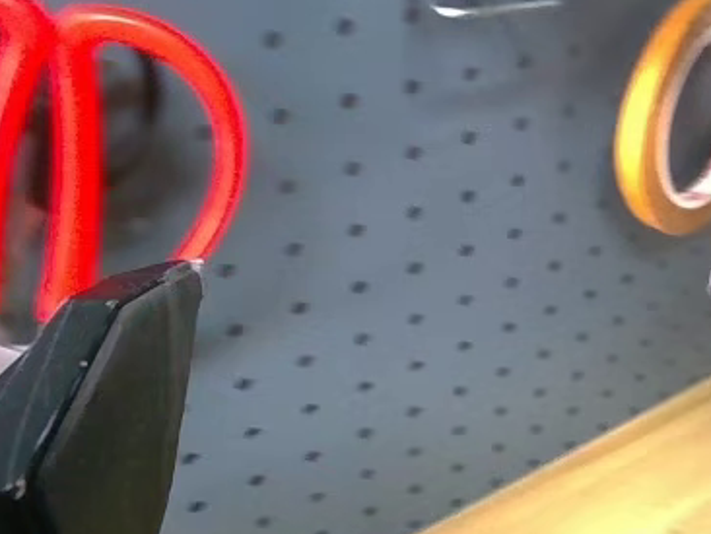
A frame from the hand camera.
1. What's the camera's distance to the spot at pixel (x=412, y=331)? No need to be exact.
Looks like 33 cm.
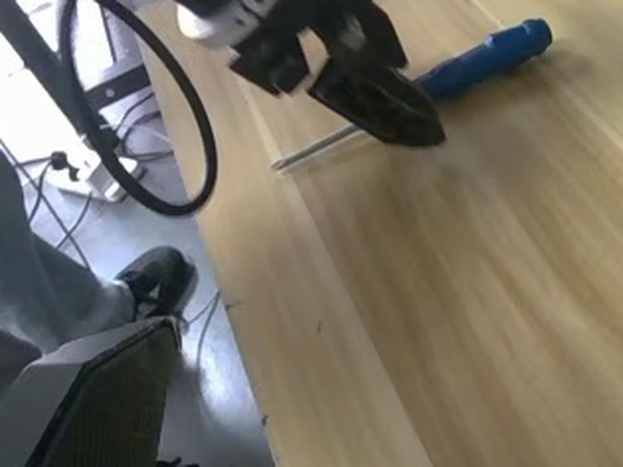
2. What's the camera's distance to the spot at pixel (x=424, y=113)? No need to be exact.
Looks like 37 cm.
